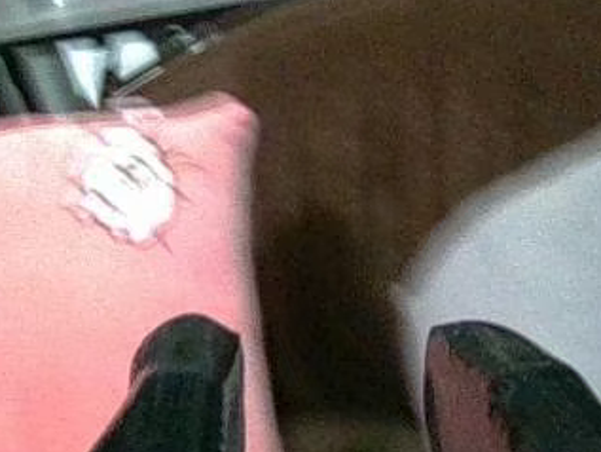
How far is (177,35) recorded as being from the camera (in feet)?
3.001

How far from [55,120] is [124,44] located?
472 mm

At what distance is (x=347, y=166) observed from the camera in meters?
0.600

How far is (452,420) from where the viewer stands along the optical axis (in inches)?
3.56

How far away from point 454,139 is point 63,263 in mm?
287

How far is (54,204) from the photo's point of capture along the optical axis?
0.505m

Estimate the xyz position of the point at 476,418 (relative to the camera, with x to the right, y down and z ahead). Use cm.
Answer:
(1.9, 2.0, 8.0)

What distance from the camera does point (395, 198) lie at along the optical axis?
582mm

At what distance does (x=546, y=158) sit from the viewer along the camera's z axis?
0.520 meters

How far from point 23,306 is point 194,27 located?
49.1cm

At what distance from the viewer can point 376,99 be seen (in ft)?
1.945

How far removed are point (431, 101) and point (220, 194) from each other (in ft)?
0.578

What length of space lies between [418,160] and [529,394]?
50.8 centimetres

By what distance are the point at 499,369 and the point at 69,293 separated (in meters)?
0.439

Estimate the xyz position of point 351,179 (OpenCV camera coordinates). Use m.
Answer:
(0.040, -0.035, 0.598)

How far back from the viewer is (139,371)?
82 mm

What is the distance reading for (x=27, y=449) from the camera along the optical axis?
46.4 centimetres

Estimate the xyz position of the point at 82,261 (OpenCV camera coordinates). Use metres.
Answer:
(-0.141, 0.023, 0.487)
